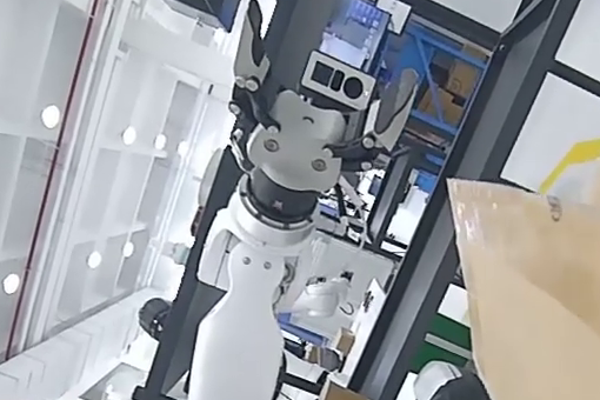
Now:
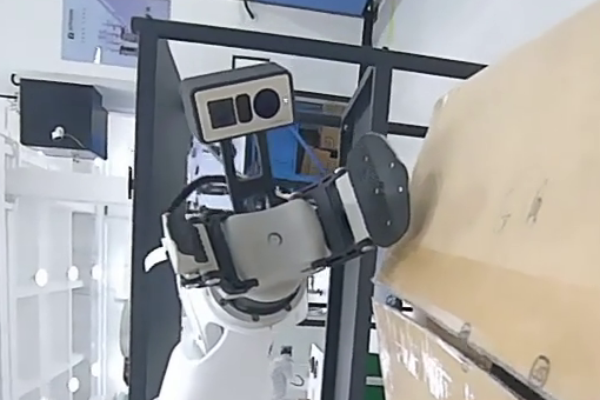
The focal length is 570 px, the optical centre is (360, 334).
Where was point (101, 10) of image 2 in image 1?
out of view
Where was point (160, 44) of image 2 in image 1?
out of view
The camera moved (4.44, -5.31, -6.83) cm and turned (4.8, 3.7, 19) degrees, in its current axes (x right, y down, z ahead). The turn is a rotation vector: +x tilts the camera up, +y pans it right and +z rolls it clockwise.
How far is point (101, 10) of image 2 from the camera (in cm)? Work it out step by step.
Match in image 1: out of view, so can't triangulate
Estimated depth: about 316.4 cm
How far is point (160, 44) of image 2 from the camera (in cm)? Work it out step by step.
Match in image 1: out of view, so can't triangulate
Estimated depth: about 77.9 cm
